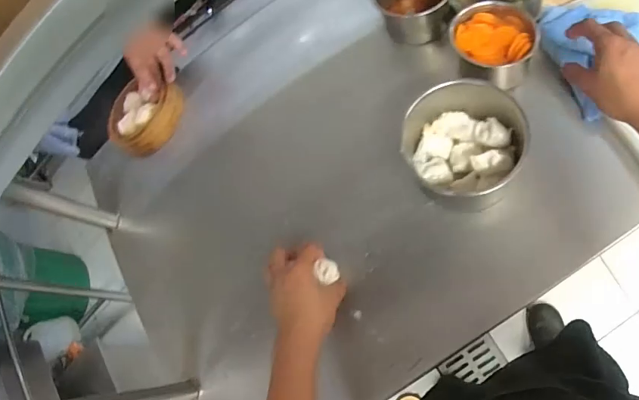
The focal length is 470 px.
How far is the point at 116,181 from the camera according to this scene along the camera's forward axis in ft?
2.671

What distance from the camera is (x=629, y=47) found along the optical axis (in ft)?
1.241

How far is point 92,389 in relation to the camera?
1.248 meters

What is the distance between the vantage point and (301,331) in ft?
1.668

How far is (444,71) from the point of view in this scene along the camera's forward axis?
2.348 ft

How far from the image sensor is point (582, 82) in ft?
1.346

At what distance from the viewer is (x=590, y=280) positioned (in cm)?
119.2

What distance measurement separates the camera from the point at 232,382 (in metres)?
0.652

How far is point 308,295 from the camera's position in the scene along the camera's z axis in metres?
0.538
